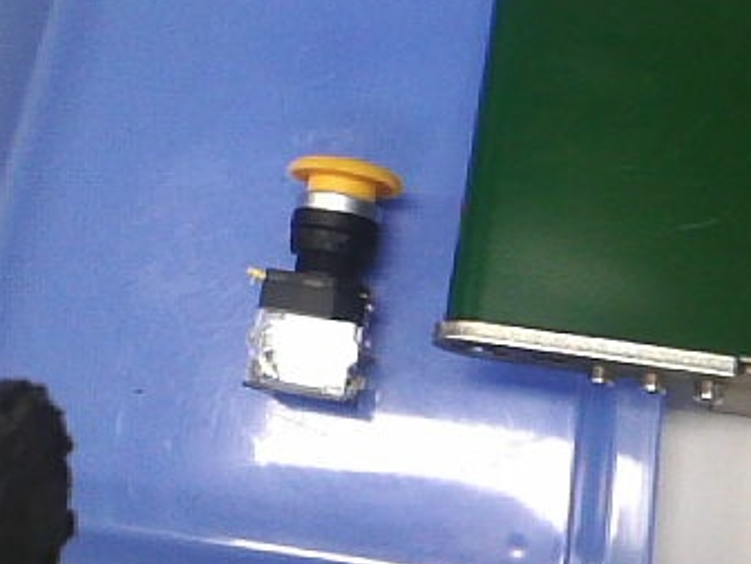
Left or right of the gripper: the button @ (x=318, y=280)? Answer: left
Relative to the hand, does the blue tray @ (x=25, y=151) fall on the left or right? Answer: left
What is the distance between the camera and the blue tray @ (x=25, y=151)? A rough figure will do. Write numbers in words. Answer: forty centimetres
How far is the button @ (x=318, y=280) in front of your fingers, counting only the direction they point? A rough figure will do. Write numbers in words. Answer: twenty-two centimetres
